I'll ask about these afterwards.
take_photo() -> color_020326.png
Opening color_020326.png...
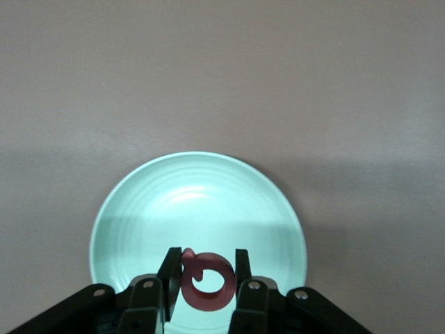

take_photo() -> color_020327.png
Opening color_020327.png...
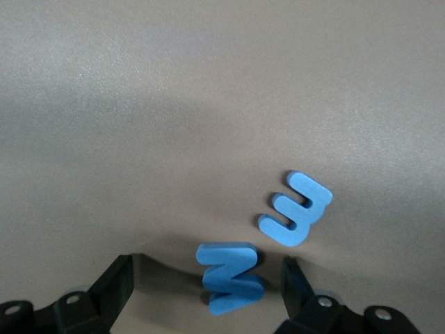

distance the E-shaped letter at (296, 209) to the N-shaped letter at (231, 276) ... 4.9 cm
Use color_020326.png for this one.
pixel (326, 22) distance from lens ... 26.2 cm
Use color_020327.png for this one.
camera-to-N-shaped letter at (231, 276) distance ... 14.3 cm
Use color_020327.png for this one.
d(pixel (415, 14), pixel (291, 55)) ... 6.1 cm
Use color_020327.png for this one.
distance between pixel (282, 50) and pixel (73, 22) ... 10.6 cm
